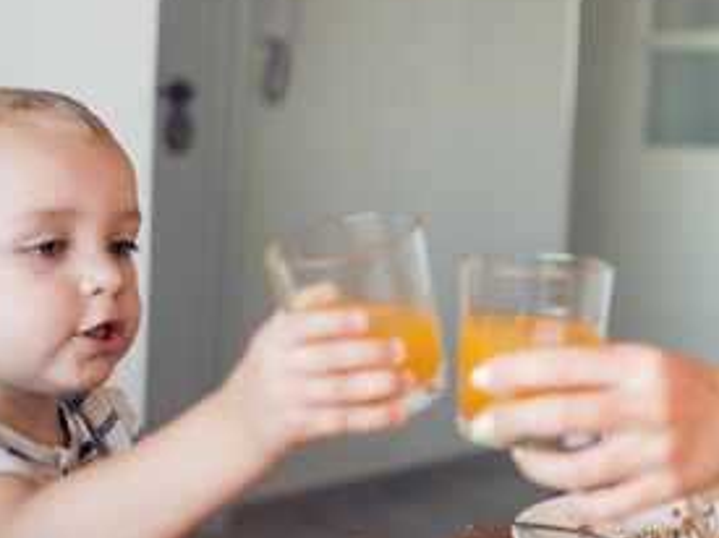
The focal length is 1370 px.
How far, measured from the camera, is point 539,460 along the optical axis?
81 cm

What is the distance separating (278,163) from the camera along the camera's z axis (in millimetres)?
4218

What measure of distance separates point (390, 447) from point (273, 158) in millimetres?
1103

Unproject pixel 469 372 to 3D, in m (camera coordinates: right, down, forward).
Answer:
(0.07, 0.06, 0.84)

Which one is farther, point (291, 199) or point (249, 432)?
point (291, 199)

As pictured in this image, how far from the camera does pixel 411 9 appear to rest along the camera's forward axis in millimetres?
4509

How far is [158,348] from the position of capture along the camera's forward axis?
4.11 m

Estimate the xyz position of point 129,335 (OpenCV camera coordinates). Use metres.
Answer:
(-0.20, 0.06, 1.25)

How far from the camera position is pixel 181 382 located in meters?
4.17

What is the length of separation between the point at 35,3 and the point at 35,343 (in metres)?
1.41

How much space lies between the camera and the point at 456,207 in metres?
4.72

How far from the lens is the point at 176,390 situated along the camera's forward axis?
13.6 ft

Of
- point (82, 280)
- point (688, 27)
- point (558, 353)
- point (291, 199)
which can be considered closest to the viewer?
point (558, 353)

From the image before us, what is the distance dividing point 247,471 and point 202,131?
10.8ft

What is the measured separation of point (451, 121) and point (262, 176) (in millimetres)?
799

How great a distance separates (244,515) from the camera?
4.07 meters

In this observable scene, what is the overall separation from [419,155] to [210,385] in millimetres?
1046

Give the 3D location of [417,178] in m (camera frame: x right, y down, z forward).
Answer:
(0.19, -0.30, 4.59)

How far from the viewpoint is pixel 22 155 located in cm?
121

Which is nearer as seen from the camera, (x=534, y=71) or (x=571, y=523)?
(x=571, y=523)

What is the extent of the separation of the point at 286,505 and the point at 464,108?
1477 mm

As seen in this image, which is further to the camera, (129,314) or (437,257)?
(437,257)

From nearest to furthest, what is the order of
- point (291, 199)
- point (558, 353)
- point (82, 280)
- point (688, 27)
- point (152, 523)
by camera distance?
point (558, 353) < point (152, 523) < point (82, 280) < point (291, 199) < point (688, 27)
